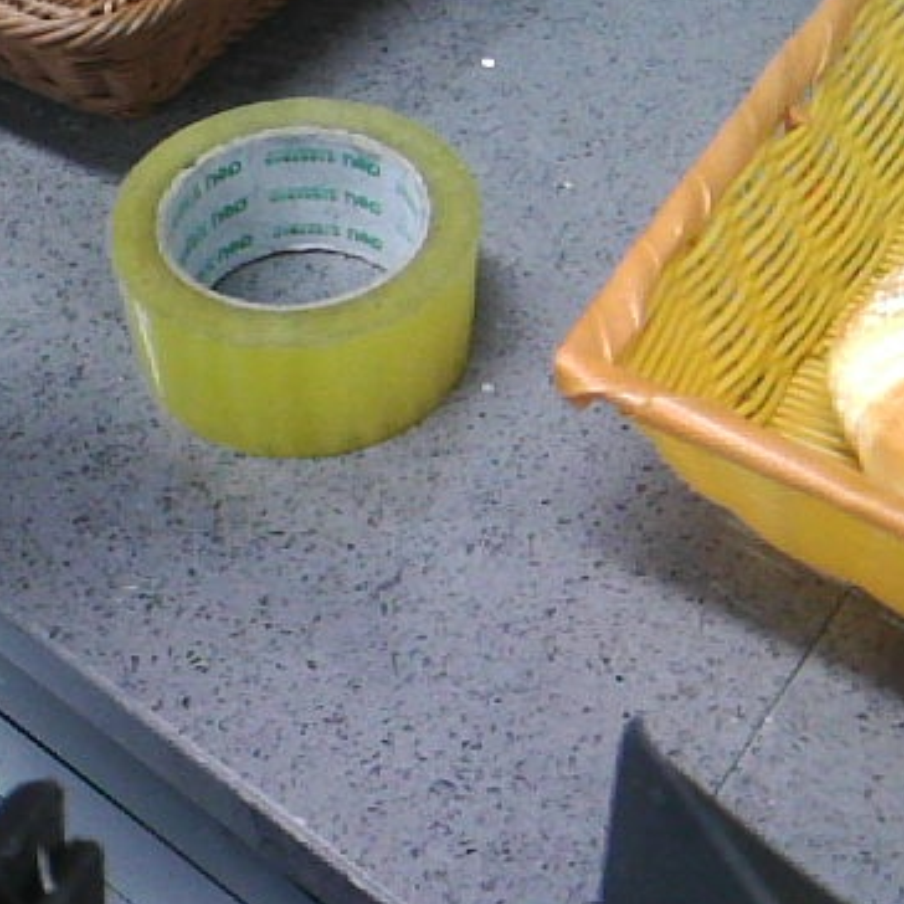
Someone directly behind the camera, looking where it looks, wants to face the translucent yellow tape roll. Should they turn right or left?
left
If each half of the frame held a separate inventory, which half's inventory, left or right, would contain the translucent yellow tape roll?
left
